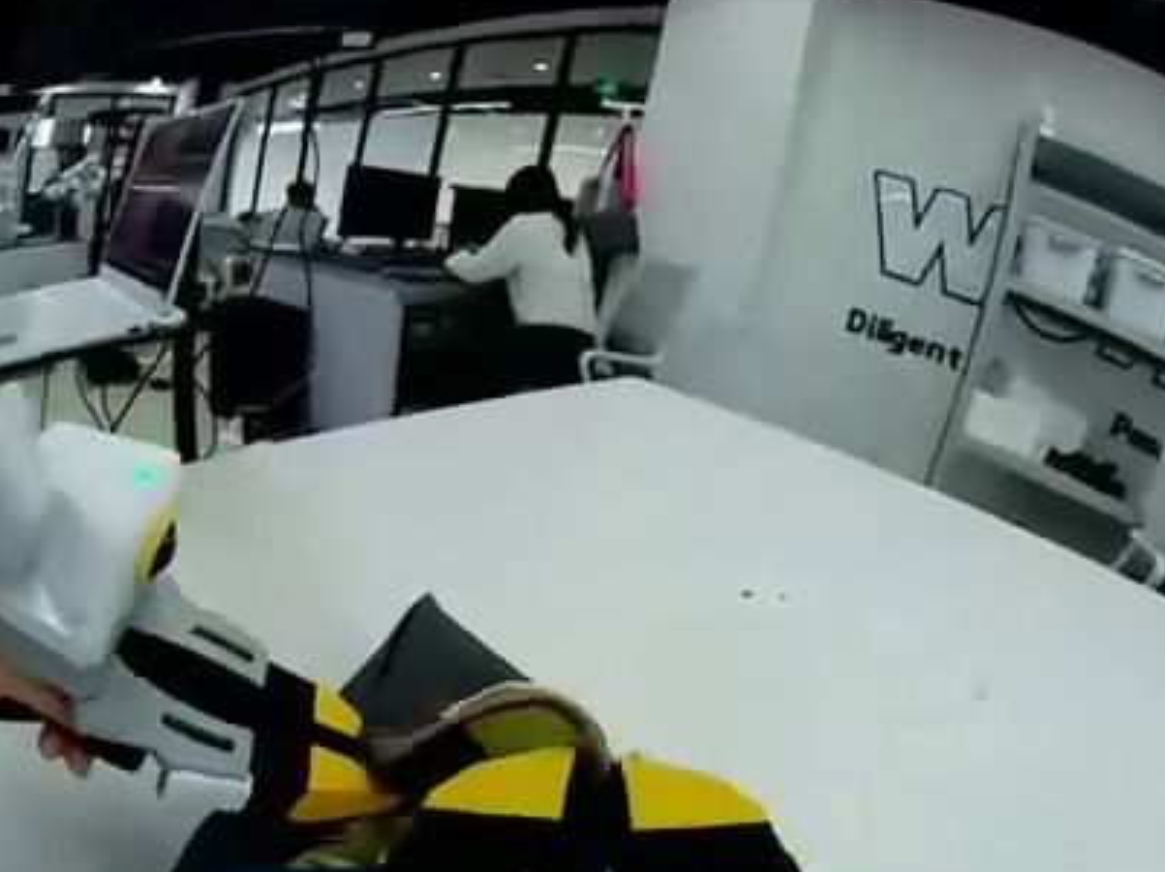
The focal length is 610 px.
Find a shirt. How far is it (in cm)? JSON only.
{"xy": [547, 277], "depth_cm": 208.3}
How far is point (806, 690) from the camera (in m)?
0.40
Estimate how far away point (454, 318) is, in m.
2.19
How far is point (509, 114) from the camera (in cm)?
359.8
